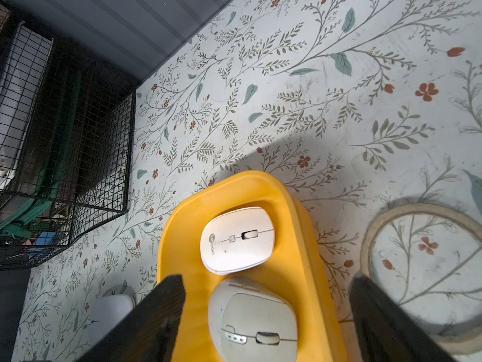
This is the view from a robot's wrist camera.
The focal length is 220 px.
Prompt: How close are the fingertips to the white mouse at (238, 236), distance-wise? Use centimetres. Return JSON.
Response: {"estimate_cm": 14.1}

